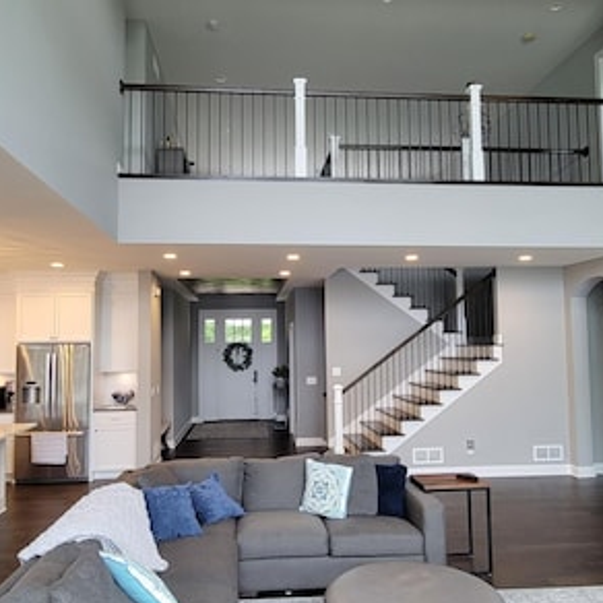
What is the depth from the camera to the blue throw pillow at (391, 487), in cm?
427.7
